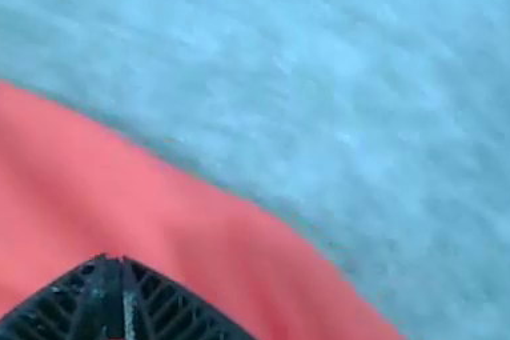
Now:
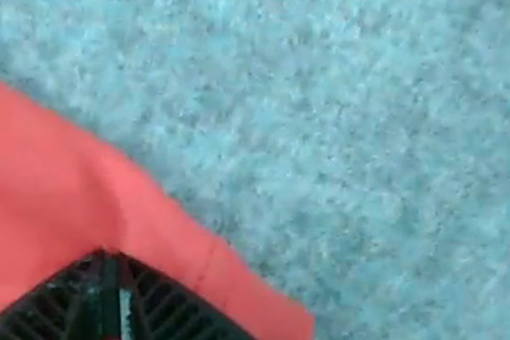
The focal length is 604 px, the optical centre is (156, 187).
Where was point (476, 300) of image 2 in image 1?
out of view
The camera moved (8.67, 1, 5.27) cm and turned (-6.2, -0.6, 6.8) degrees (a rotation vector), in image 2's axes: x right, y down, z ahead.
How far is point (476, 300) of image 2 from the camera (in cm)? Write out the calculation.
Same point in image 1: out of view, so can't triangulate
Depth by eye ~ 12.7 cm
